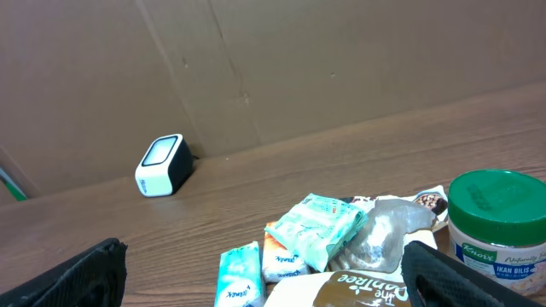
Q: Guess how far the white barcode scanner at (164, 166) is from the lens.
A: Around 21.9 inches.
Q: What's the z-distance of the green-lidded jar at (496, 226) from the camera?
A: Around 7.7 inches.
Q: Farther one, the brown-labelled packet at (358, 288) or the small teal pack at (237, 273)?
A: The small teal pack.
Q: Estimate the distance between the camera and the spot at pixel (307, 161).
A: Around 20.5 inches.
